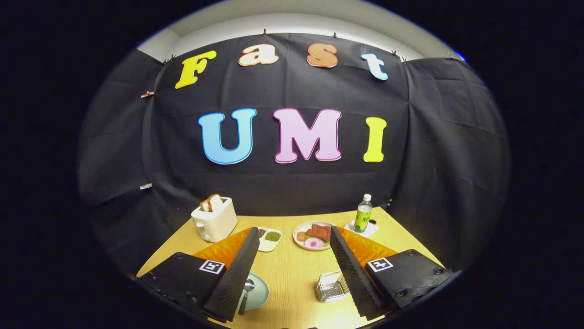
I want the one farther from the camera, the point at <238, 103> or the point at <207, 259>.
=> The point at <238, 103>
Give the depth of the point at <276, 270> relative to the camera. Round it.
=> 16 in
Less than 10 in from the camera: is that where the point at <386, 245> is?
=> No
I want to know how far the point at <281, 66> is from the camera. Round it.
=> 25 in
What's the range from the camera to the point at <376, 91>? Round it.
=> 28 in
I want to know how far the point at <269, 200> is from the camera. Round it.
=> 33 in
